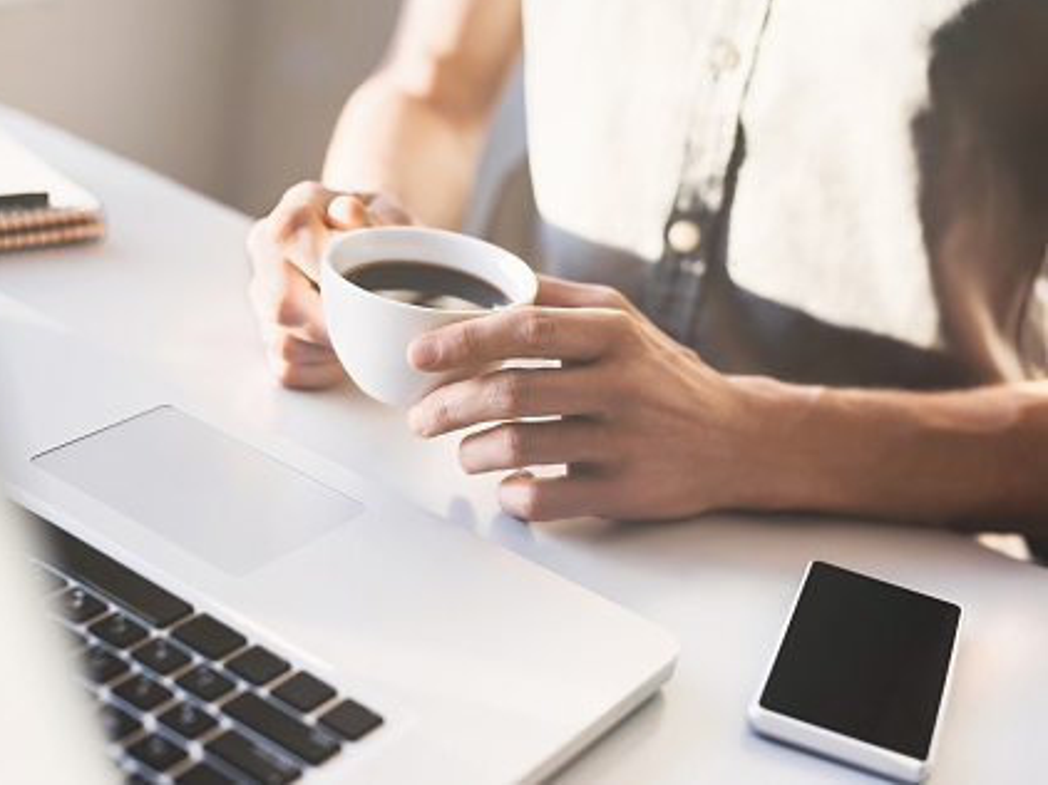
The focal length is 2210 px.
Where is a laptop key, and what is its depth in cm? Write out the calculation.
Position in the image: (281, 729)
Edge pixels: (229, 701), (334, 753)
Span in the image = sqrt((334 - 229)^2 + (753 - 701)^2) = 117 px
Physical span ≈ 3.9 cm
Depth = focal length * physical span / span in the image = 2210 * 3.9 / 117 = 73.7 cm
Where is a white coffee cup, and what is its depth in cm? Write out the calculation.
Position in the image: (401, 321)
Edge pixels: (334, 344), (502, 249)
Span in the image = sqrt((502 - 334)^2 + (344 - 249)^2) = 193 px
Physical span ≈ 7.7 cm
Depth = focal length * physical span / span in the image = 2210 * 7.7 / 193 = 88.2 cm
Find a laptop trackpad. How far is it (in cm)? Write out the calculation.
Position in the image: (199, 488)
Edge pixels: (33, 458), (353, 517)
Span in the image = sqrt((353 - 33)^2 + (517 - 458)^2) = 325 px
Physical span ≈ 12.9 cm
Depth = focal length * physical span / span in the image = 2210 * 12.9 / 325 = 87.7 cm
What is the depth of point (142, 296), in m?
1.063
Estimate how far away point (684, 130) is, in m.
1.270
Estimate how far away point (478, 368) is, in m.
0.889
